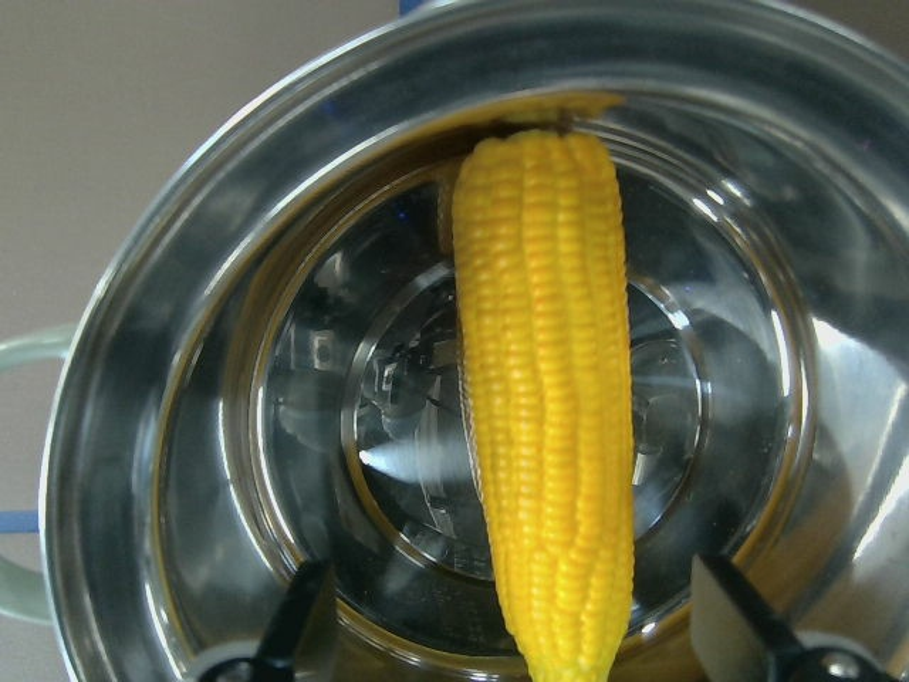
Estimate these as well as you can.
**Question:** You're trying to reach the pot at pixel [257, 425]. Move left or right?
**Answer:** left

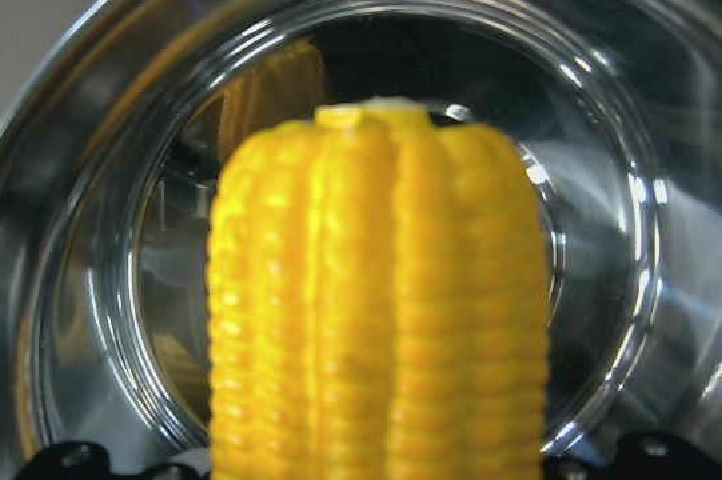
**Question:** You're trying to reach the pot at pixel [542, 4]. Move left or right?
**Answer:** right

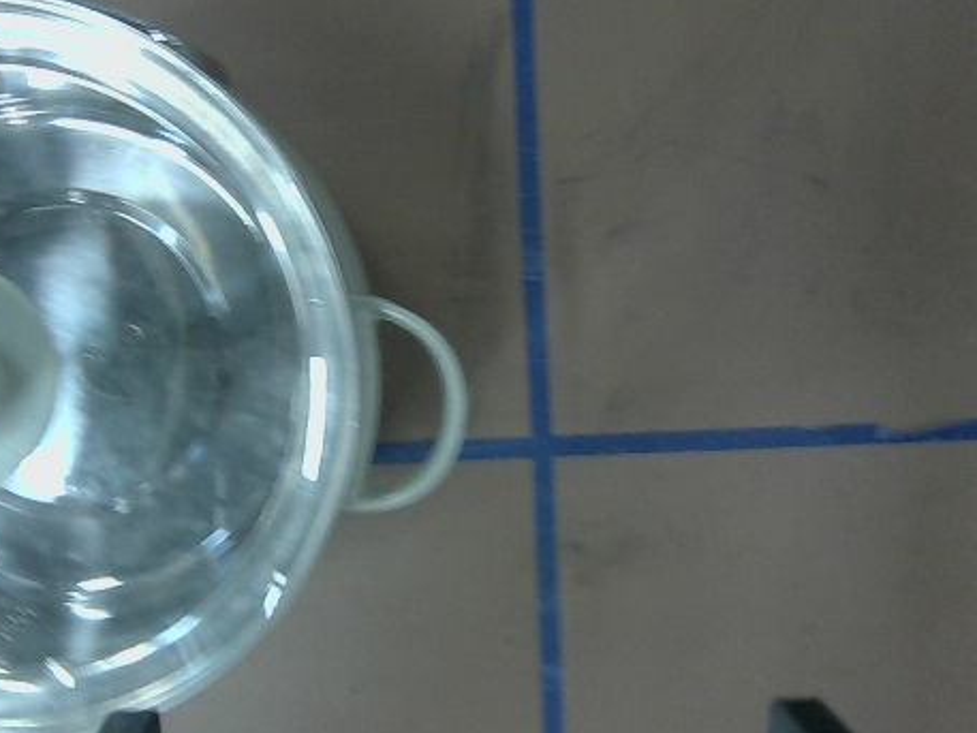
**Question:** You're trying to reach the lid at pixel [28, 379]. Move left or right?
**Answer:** left

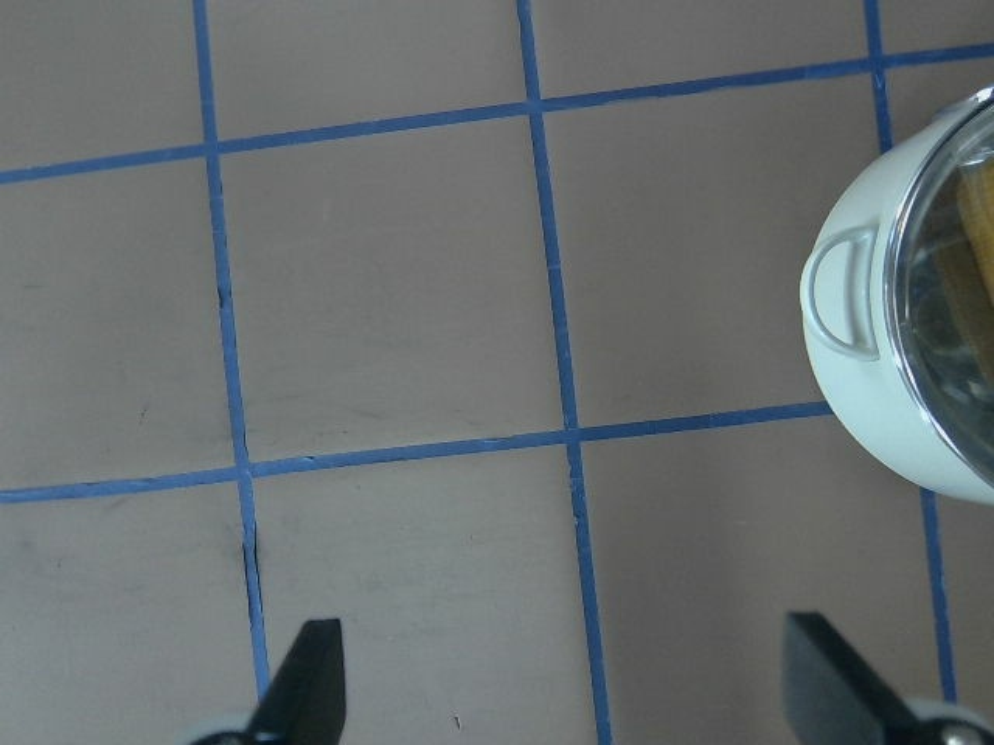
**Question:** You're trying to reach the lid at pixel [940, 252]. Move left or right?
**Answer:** right

